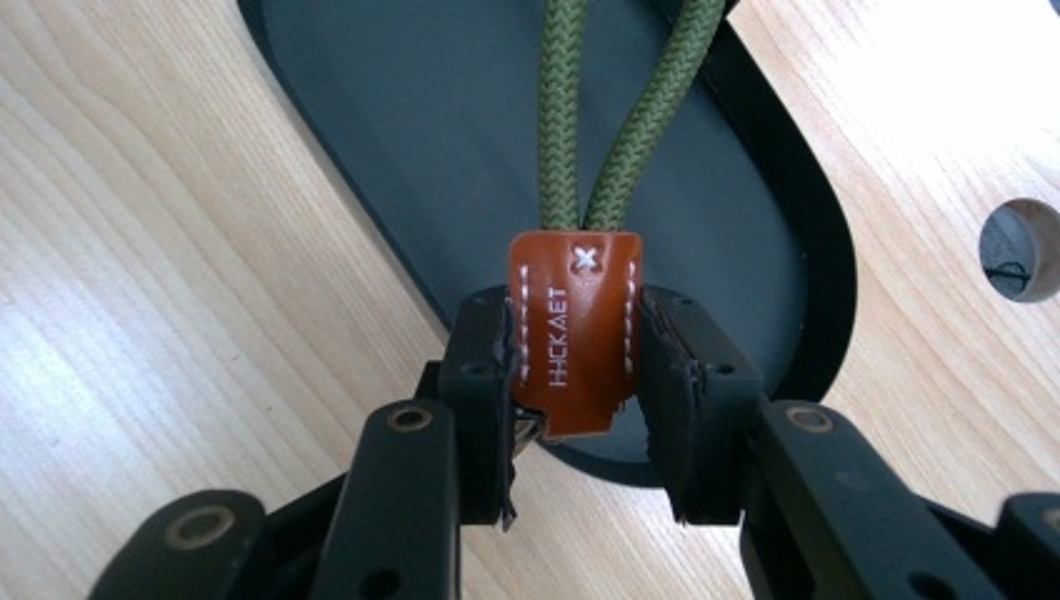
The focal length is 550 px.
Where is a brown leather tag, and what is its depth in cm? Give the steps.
Location: (571, 268)
Endpoints: (576, 231), (576, 433)
Apparent span = 433 - 231 = 202 px
True span ≈ 3.7 cm
Depth = focal length · true span / apparent span = 550 · 3.7 / 202 = 10.1 cm
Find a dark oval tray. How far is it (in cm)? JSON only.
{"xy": [406, 76], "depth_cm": 22.4}
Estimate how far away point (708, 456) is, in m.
0.076
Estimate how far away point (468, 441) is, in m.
0.076
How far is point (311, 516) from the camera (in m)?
0.065
